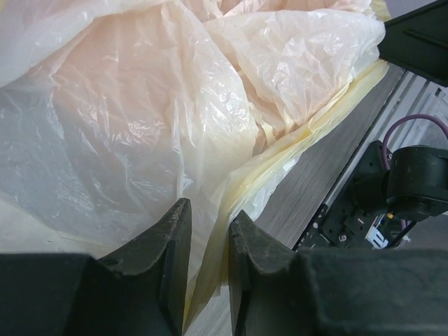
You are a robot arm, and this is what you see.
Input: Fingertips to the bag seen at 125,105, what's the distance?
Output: Approximately 8.7 centimeters.
